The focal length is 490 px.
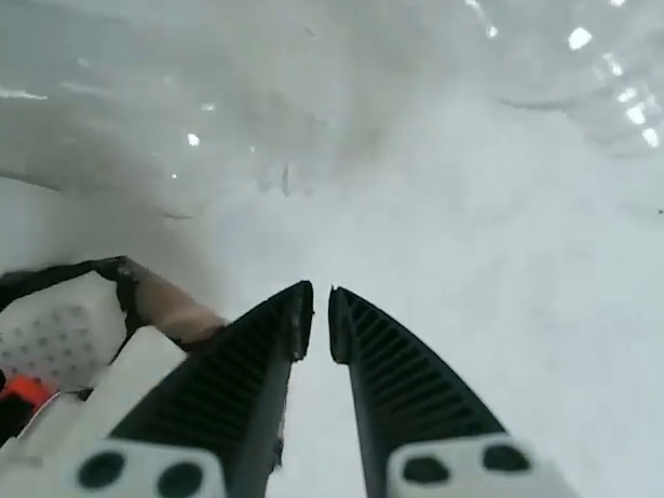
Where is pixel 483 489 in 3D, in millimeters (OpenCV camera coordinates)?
(22, 35, 71)

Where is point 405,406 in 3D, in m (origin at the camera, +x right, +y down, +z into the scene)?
(0.014, 0.031, 0.095)

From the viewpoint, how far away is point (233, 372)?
10.3 cm

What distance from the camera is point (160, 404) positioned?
9.2cm

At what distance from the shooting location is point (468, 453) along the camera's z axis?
7.7 cm

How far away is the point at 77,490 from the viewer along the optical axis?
7.0 centimetres

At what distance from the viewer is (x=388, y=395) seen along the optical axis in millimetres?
98

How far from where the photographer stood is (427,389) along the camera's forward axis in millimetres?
98

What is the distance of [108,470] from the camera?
75 millimetres

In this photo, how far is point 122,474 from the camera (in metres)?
0.073

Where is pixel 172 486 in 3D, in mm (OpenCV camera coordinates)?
(-24, 35, 73)

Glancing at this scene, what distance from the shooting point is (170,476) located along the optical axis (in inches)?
2.90
